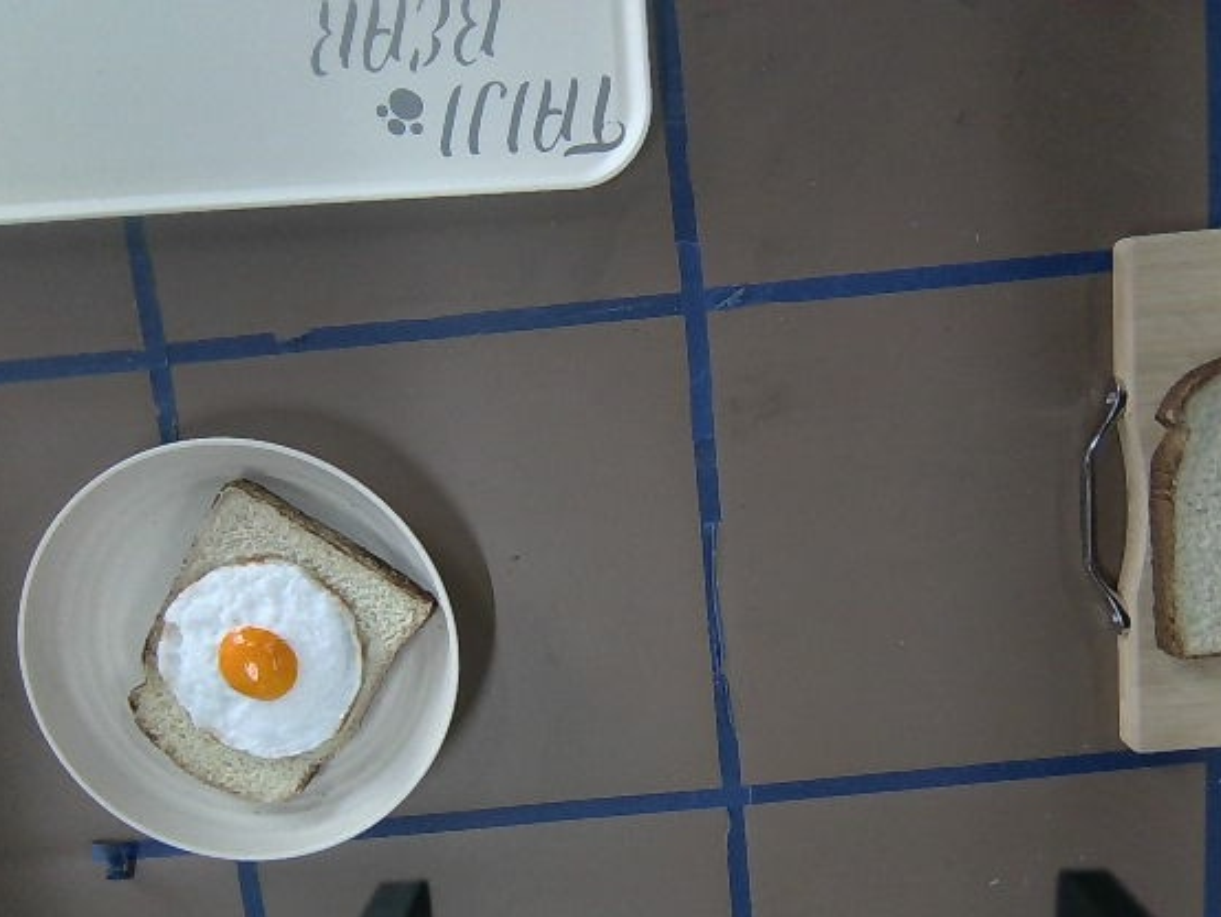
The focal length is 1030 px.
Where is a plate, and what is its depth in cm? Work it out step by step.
Position in the image: (106, 563)
Opposite edges: (20, 649), (457, 649)
Apparent size = 457 - 20 = 437 px
Actual size ≈ 19.7 cm
Depth = focal length × actual size / apparent size = 1030 × 19.7 / 437 = 46.4 cm
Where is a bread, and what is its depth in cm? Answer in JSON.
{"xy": [252, 523], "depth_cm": 45.7}
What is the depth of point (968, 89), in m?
0.44
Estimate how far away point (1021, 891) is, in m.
0.51
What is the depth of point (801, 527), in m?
0.48
